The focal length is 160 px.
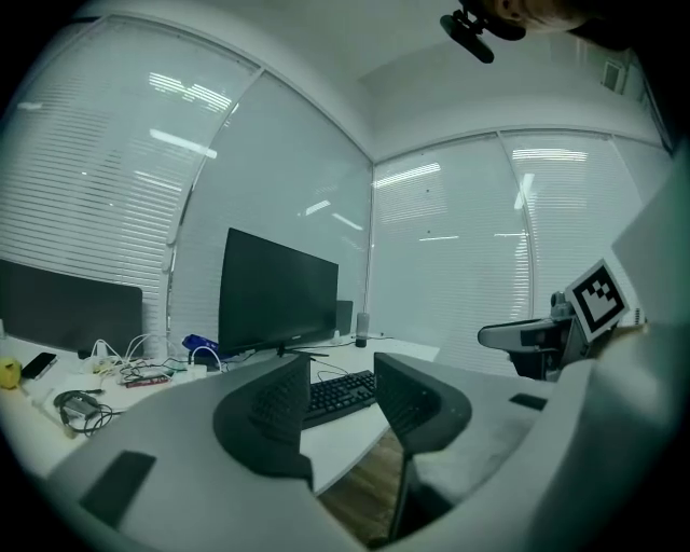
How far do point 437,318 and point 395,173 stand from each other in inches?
50.88

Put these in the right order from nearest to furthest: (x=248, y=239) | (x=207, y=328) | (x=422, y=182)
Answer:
1. (x=248, y=239)
2. (x=207, y=328)
3. (x=422, y=182)

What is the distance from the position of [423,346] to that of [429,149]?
5.304 feet

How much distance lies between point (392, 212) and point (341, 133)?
2.664 feet

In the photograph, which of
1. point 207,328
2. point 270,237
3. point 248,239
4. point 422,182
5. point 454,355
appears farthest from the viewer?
point 422,182

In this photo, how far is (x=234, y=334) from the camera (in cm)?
40.6

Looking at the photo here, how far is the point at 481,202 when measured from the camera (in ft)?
2.881

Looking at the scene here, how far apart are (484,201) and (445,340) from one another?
994 millimetres

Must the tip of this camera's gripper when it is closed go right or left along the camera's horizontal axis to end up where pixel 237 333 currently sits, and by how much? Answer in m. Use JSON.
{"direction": "left", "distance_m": 0.322}

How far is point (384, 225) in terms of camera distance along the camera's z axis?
52.70 inches

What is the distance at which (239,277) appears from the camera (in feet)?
1.415

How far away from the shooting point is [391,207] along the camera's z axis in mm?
1310

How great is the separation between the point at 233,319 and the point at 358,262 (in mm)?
996

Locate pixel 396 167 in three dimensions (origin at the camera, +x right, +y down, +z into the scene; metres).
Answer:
(0.481, -1.018, 1.321)

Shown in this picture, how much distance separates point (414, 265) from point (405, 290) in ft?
0.636

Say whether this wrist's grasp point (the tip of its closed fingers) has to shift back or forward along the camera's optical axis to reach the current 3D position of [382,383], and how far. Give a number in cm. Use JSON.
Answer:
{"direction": "back", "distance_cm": 2.6}

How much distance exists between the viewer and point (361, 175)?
1.318 meters

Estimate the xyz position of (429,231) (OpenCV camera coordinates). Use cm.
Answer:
(62.3, -33.2, 109.6)

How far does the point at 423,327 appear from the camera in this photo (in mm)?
1041

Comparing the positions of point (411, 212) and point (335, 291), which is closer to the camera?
point (335, 291)

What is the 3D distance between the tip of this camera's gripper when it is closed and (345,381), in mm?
446

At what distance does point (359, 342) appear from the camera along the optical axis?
2.949 feet

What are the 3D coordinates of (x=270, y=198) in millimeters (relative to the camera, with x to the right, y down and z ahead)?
(-364, -379, 711)

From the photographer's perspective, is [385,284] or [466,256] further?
[385,284]

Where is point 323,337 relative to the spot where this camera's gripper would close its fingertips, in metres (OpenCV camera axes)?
(-0.132, 0.316, 0.825)

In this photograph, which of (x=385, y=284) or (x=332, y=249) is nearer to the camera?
(x=332, y=249)

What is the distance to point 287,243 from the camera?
79.8 centimetres
